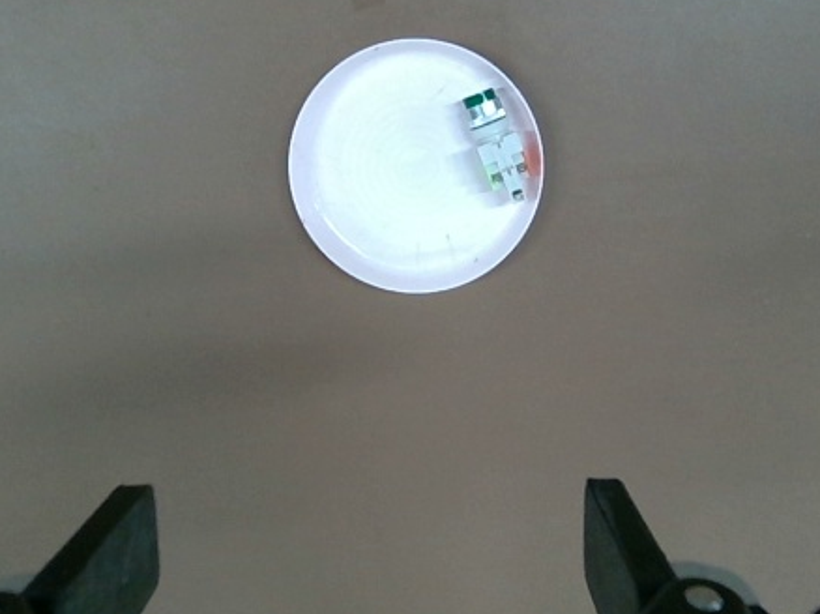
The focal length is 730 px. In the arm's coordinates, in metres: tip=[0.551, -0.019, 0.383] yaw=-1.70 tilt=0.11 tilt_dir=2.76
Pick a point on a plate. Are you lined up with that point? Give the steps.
Plate: at (392, 195)
Going straight down, the gripper lands at: (421, 206)
Gap right in the picture ~ -0.022 m
Gap up in the picture ~ 0.008 m
Picture right, in the arm's axes = (cos(yaw), sin(yaw)) = (cos(-1.70), sin(-1.70)) = (-0.129, -0.992)
Picture up, in the arm's axes = (-sin(yaw), cos(yaw)) = (0.992, -0.129)
Move = gap right * picture right + gap up * picture up = -0.022 * (-0.129, -0.992) + 0.008 * (0.992, -0.129) = (0.011, 0.021) m
New position = tip + move = (0.551, -0.019) + (0.011, 0.021) = (0.562, 0.002) m
Distance to move = sqrt(0.011**2 + 0.021**2) = 0.024 m
Lined up (within 0.02 m)? 0.024 >= 0.02, so no
